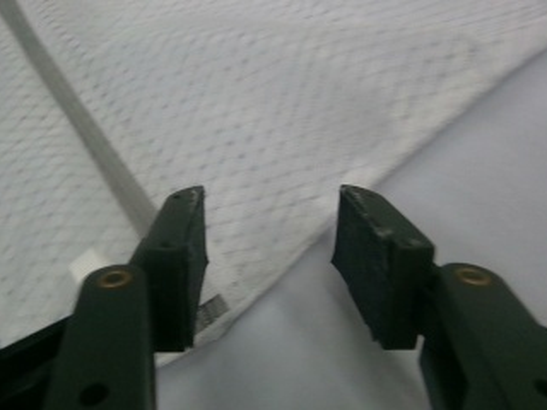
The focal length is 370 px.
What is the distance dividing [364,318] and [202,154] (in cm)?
9.3

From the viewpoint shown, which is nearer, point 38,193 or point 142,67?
point 38,193

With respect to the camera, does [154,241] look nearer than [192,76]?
Yes

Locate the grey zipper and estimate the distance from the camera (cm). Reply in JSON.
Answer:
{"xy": [72, 120], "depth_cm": 16.8}

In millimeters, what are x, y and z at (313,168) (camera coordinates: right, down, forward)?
(14, -13, 137)

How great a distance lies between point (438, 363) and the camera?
67 mm

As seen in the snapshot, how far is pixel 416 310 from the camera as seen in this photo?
7.5cm

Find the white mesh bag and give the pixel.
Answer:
(274,110)

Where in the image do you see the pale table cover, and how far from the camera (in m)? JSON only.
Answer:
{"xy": [522, 161], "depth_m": 0.127}

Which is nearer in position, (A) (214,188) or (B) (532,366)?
(B) (532,366)

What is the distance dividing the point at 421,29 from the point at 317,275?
0.111 m

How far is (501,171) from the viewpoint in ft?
0.414

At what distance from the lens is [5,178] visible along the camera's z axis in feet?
0.510

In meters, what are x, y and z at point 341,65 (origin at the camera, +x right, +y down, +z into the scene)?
(0.028, -0.058, 0.155)

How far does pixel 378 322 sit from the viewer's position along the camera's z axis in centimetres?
7.9

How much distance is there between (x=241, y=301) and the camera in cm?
12.0

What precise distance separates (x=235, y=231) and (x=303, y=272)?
0.028 m

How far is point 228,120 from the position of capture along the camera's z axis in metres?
0.154

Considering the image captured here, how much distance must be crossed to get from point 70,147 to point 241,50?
0.089m

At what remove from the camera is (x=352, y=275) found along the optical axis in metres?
0.091
